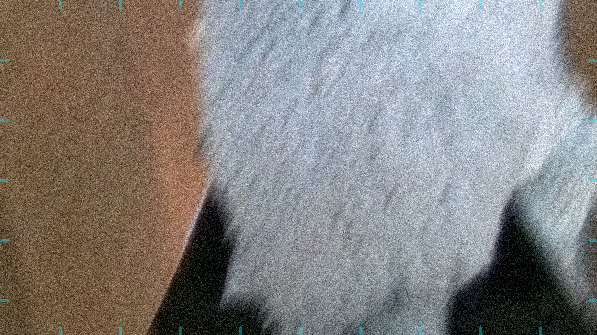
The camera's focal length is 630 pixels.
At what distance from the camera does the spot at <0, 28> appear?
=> 46.0 cm.
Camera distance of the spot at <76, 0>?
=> 45.2 cm.
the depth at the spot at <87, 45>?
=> 46.7 cm.
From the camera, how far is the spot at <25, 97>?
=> 48.5 cm.
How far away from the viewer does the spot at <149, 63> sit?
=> 47.6 cm.
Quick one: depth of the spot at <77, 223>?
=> 53.9 cm.
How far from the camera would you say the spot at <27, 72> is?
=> 47.6 cm.
